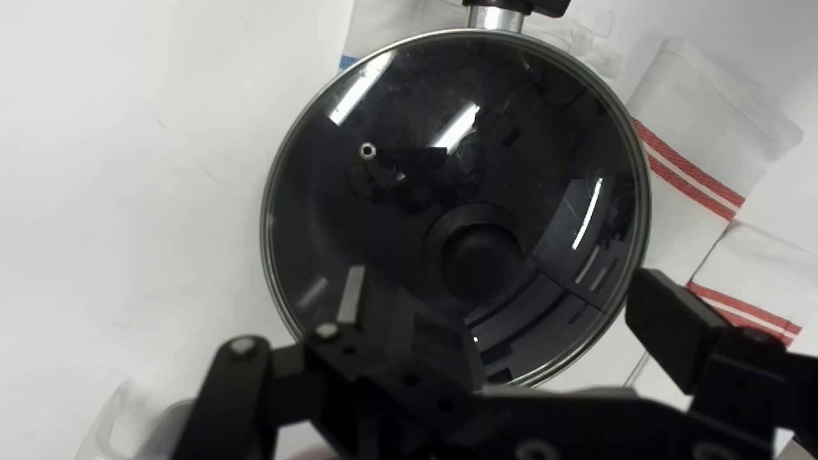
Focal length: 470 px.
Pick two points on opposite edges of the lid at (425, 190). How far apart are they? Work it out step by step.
True span ≈ 23.8 cm
Edges: (281, 148), (642, 254)
Span in the image = √((642 - 281)² + (254 - 148)²) = 376 px
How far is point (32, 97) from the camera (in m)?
0.34
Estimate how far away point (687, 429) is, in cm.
7.8
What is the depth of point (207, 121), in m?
0.36
